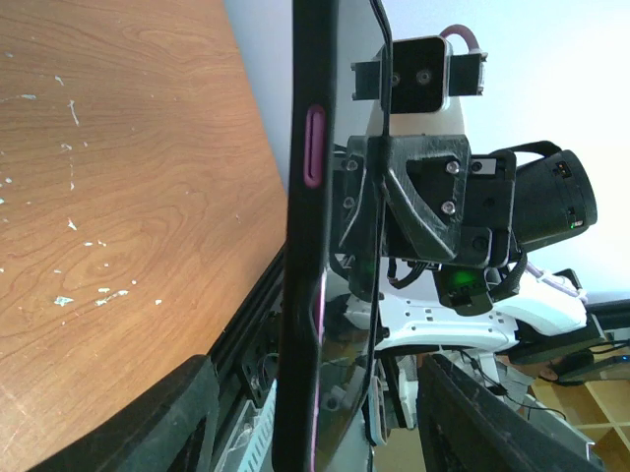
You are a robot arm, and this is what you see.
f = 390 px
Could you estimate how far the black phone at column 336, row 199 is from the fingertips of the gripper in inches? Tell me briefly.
The black phone at column 336, row 199 is 2 in away.
